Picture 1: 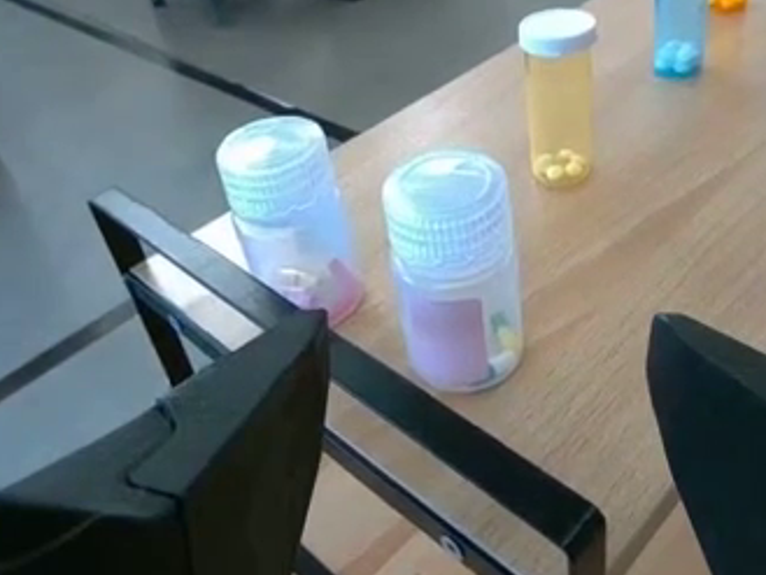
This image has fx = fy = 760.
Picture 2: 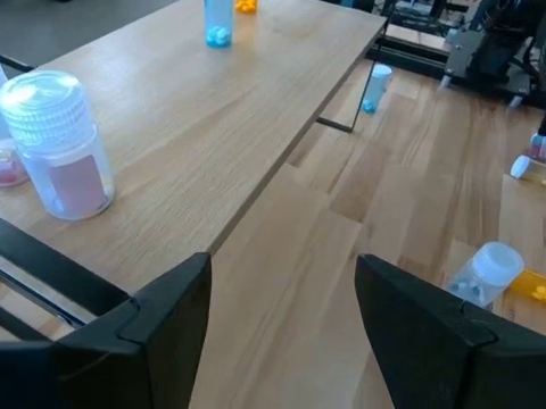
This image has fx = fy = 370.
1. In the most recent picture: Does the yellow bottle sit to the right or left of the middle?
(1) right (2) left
(1) right
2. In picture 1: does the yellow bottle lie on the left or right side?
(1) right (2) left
(1) right
